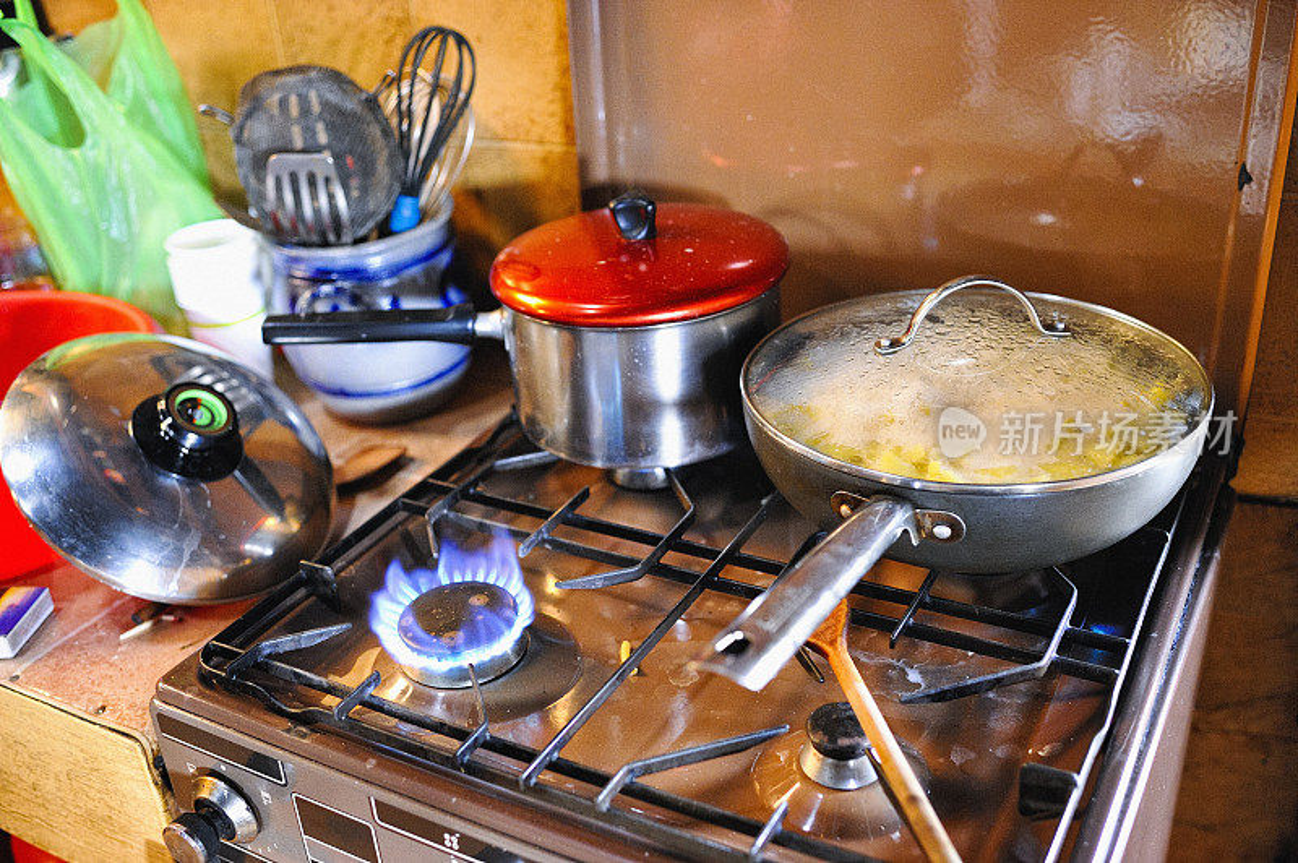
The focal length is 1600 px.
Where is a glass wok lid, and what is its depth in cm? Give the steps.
Position in the image: (977, 385)
Edges: (743, 378), (1211, 395)
Size in the image = √((1211 - 743)² + (395 - 378)²) = 468 px
True size ≈ 29.0 cm
Depth = focal length · true size / size in the image = 1600 · 29.0 / 468 = 99.1 cm
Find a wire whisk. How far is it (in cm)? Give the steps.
Position in the image: (429, 111)
Edges: (398, 232), (446, 28)
Size in the image = √((446 - 398)² + (232 - 28)²) = 210 px
True size ≈ 17.1 cm
Depth = focal length · true size / size in the image = 1600 · 17.1 / 210 = 130.3 cm
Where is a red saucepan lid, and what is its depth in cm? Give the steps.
Position in the image: (638, 265)
Edges: (492, 278), (787, 252)
Size in the image = √((787 - 492)² + (278 - 252)²) = 296 px
True size ≈ 20.2 cm
Depth = focal length · true size / size in the image = 1600 · 20.2 / 296 = 109.2 cm
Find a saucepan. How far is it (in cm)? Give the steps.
Position in the image: (609, 330)
Edges: (268, 339), (774, 320)
Size in the image = √((774 - 268)² + (339 - 320)²) = 506 px
True size ≈ 34.6 cm
Depth = focal length · true size / size in the image = 1600 · 34.6 / 506 = 109.4 cm
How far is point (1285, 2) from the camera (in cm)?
101.0
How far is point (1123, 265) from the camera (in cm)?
112.7
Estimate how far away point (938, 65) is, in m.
1.129
